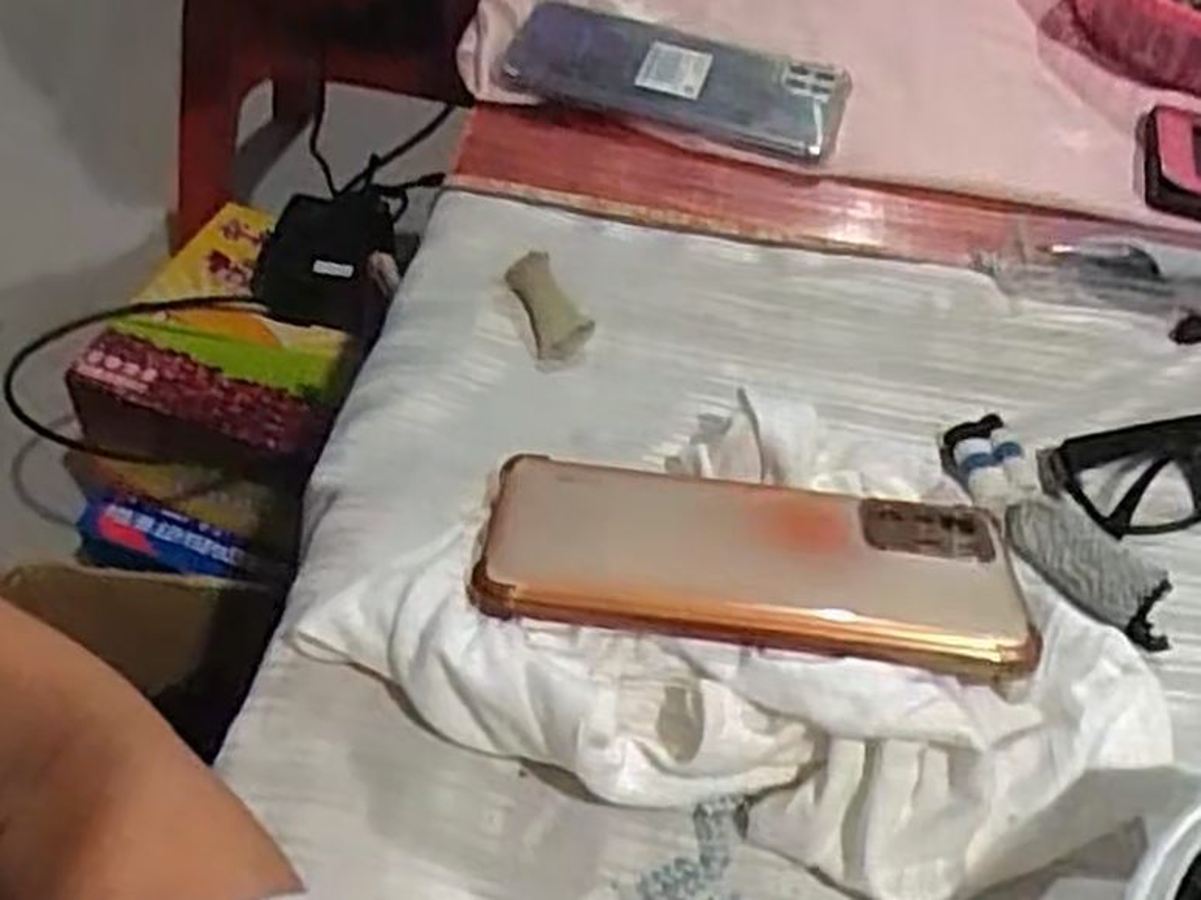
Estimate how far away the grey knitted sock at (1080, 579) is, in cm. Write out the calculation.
Edges: (1004, 523), (1167, 639)
Actual size ≈ 6.7 cm
Apparent size = √((1167 - 1004)² + (639 - 523)²) = 200 px
Focal length ≈ 1210 px
Distance = focal length × actual size / apparent size = 1210 × 6.7 / 200 = 40.5 cm
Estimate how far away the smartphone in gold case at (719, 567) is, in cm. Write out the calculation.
Edges: (484, 531), (1028, 606)
Actual size ≈ 17.0 cm
Apparent size = √((1028 - 484)² + (606 - 531)²) = 549 px
Distance = focal length × actual size / apparent size = 1210 × 17.0 / 549 = 37.5 cm
